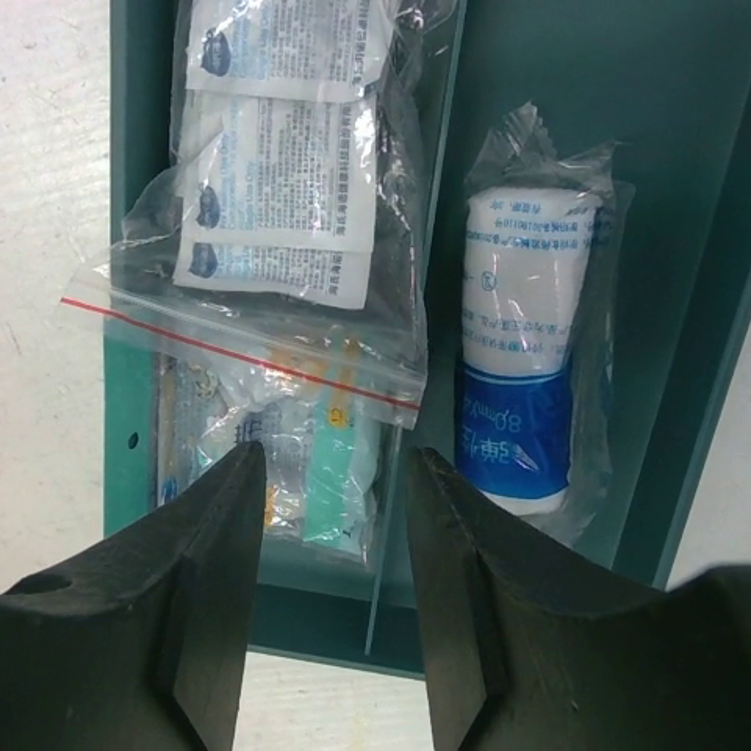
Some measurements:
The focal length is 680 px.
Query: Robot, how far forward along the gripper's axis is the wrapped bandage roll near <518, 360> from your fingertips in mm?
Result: 26
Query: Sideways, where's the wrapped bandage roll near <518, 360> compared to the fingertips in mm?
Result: right: 44
